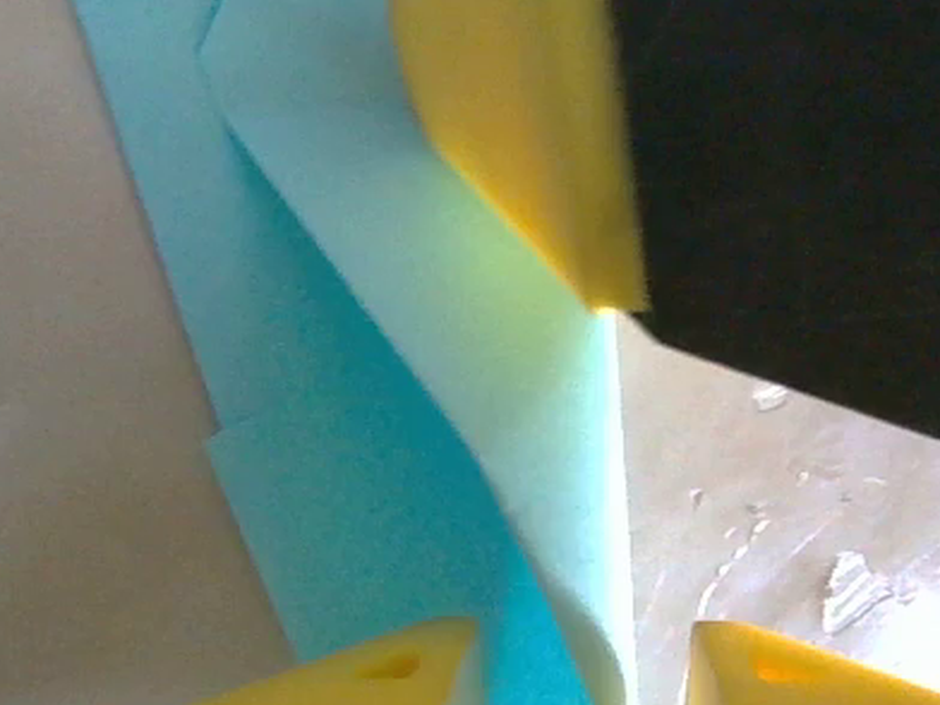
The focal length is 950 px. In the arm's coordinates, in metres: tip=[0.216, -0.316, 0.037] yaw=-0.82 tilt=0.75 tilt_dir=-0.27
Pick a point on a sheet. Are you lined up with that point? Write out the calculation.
Sheet: at (356, 507)
Going straight down, the gripper lands at: (465, 597)
Error right in the image ≈ -0.013 m
Error up in the image ≈ 0.014 m
Image right, in the arm's axes = (cos(yaw), sin(yaw)) = (cos(-0.82), sin(-0.82)) = (0.682, -0.731)
Image up, in the arm's axes = (-sin(yaw), cos(yaw)) = (0.731, 0.682)
Move = error right · image right + error up · image up = -0.013 · (0.682, -0.731) + 0.014 · (0.731, 0.682) = (0.001, 0.019) m
New position = tip + move = (0.216, -0.316) + (0.001, 0.019) = (0.217, -0.297) m
Distance to move = √(0.001² + 0.019²) = 0.019 m
Lined up (within 0.02 m)? 0.019 < 0.02, so yes
